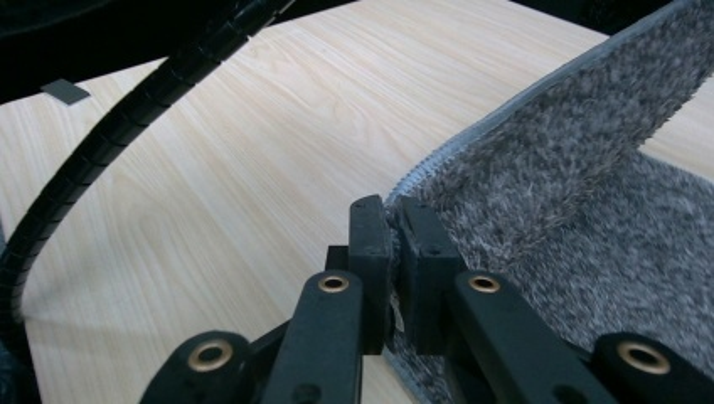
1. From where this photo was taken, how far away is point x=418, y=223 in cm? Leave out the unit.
9.0
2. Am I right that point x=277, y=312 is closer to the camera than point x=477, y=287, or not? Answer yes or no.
No.
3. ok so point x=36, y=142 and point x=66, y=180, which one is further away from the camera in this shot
point x=36, y=142
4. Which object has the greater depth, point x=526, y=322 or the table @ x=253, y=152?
table @ x=253, y=152
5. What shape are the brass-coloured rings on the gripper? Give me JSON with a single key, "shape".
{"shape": "round"}
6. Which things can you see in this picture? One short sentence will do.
A black gripper is holding the edge of a fuzzy grey mat on a pale table, with a ribbed black cable and a small dark grey flat piece to the left.
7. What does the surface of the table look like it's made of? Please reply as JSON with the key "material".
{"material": "light wood or wood-effect laminate"}
